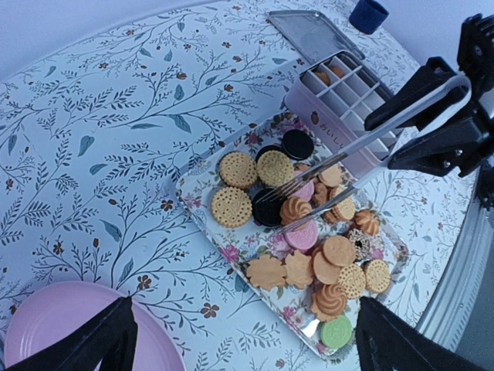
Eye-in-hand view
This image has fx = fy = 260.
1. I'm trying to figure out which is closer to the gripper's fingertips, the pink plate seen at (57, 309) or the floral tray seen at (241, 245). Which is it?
floral tray
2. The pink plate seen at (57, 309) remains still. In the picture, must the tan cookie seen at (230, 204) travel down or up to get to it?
down
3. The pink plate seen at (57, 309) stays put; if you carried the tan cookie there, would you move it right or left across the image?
left
